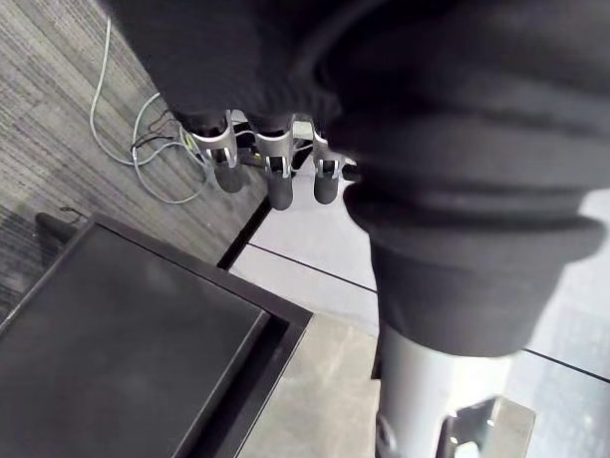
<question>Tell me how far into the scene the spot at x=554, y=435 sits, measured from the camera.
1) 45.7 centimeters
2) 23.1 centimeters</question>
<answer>1)</answer>
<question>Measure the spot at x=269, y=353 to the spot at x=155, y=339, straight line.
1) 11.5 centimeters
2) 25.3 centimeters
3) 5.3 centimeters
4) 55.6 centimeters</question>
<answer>1)</answer>
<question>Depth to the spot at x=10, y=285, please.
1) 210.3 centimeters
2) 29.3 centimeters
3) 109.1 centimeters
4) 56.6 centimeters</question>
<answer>4)</answer>
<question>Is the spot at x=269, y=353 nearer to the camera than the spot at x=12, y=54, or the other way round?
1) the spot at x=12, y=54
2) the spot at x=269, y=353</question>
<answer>2)</answer>
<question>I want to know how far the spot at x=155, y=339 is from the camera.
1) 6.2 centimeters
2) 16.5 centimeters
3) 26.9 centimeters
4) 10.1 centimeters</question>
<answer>3)</answer>
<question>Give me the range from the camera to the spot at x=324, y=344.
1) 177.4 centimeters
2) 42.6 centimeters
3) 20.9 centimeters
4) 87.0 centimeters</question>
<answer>3)</answer>
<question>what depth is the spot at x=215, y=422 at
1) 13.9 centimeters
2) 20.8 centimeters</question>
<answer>2)</answer>
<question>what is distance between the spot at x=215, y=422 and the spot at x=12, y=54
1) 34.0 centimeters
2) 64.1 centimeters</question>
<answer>2)</answer>
